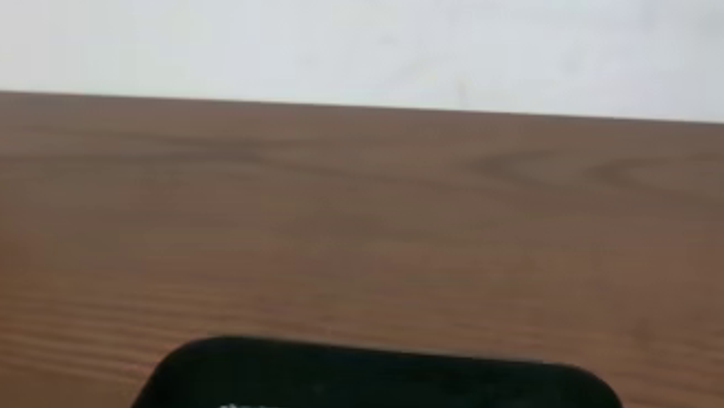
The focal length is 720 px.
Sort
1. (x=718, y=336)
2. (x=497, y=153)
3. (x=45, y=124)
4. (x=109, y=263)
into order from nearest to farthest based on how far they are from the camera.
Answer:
(x=718, y=336)
(x=109, y=263)
(x=497, y=153)
(x=45, y=124)

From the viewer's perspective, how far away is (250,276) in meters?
0.419

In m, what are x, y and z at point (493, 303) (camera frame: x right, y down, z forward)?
(0.072, 0.054, 0.387)

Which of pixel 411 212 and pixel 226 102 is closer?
pixel 411 212

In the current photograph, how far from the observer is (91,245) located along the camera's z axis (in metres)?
0.456

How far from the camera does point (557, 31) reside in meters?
0.560

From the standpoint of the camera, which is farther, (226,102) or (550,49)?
(226,102)

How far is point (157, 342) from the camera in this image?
372mm

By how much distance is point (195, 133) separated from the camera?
1.940 feet

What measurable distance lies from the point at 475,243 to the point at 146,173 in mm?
253

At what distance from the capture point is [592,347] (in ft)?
1.158

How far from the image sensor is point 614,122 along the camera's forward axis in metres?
0.579

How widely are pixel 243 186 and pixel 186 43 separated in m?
0.183

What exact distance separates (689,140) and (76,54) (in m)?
0.527

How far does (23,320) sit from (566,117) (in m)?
0.422

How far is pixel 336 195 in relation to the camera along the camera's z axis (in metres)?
0.496

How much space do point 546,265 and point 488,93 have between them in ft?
0.728

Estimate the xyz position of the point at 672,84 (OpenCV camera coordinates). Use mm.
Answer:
(249, -95, 562)

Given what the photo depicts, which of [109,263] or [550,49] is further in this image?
[550,49]

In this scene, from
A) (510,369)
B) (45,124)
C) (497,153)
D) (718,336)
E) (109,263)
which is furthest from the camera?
(45,124)

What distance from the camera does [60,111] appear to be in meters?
0.643

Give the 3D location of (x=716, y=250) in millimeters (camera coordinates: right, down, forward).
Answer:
(215, 28, 420)

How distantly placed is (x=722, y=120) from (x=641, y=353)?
0.304 metres
